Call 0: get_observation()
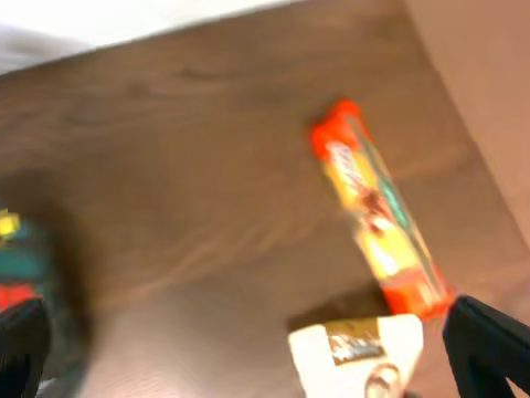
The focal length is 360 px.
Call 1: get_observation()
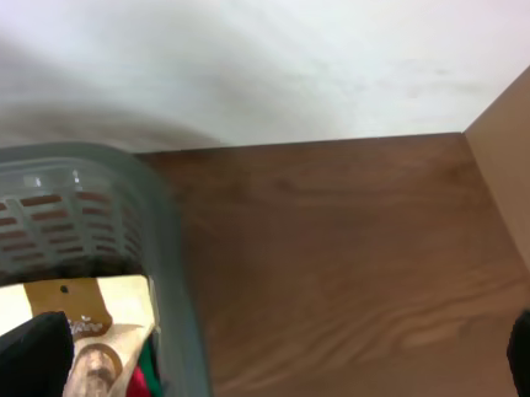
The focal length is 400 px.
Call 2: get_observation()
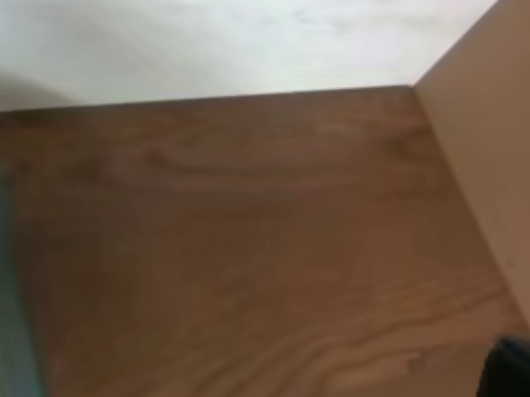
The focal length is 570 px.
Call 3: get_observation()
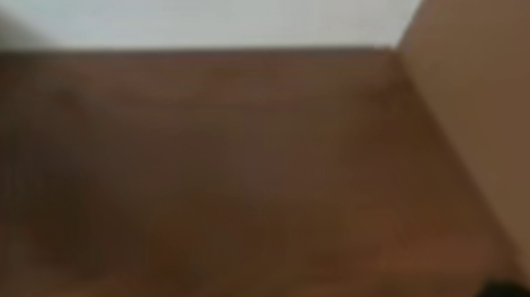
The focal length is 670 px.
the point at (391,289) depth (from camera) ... 706 millimetres
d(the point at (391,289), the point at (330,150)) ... 176 millimetres
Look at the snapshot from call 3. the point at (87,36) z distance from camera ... 800 millimetres
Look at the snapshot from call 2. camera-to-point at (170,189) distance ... 615 millimetres
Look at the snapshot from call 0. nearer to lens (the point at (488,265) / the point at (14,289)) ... The point at (14,289)
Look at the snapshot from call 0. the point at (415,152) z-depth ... 552 millimetres
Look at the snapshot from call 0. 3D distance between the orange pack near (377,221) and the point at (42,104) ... 486 millimetres
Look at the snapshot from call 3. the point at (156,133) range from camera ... 754 millimetres
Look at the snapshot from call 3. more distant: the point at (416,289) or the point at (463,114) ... The point at (463,114)
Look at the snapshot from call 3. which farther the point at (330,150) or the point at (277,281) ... The point at (330,150)
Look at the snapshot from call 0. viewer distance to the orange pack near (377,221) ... 486 millimetres
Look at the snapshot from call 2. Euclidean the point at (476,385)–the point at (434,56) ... 398 millimetres
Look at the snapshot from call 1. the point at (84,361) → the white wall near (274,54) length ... 382 millimetres
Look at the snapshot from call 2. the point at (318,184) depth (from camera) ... 689 millimetres
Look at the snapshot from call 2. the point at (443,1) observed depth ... 652 millimetres
